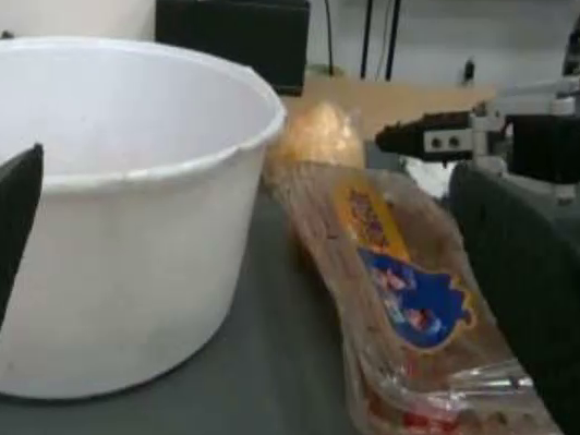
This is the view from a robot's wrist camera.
[request] Is it the spot at pixel 559,246 or the bowl at 118,221 that's farther from the camera?
[reply] bowl at 118,221
[request] Is it the spot at pixel 311,135 or the spot at pixel 448,8 that's farther from the camera?
[reply] spot at pixel 448,8
[request] Is it the spot at pixel 12,420 or the spot at pixel 391,106 that's farther from the camera?
[reply] spot at pixel 391,106
[request] Along the viewing direction, how far away is the spot at pixel 195,348? Use cm. Leave out the unit.
[reply] 28.4
[request] distance from camera to the spot at pixel 419,350? Use cm. Leave out the unit.
[reply] 25.1
[request] Distance, the spot at pixel 12,420 to the bowl at 118,221? Use cm. Leave out the unit.
[reply] 9.9
[request] What is the Euclidean distance between the spot at pixel 195,348 and the spot at pixel 391,106? Use cm. Leave out the unit.
[reply] 48.3
